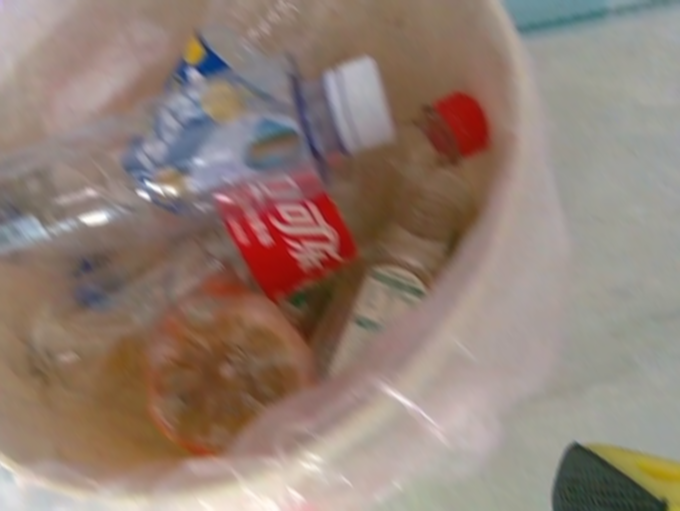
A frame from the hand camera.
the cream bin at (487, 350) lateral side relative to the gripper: right
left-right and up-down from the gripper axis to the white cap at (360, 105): right 1.3in and up 1.3in
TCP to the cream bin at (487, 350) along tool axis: 2.6in
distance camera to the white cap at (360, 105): 8.0in
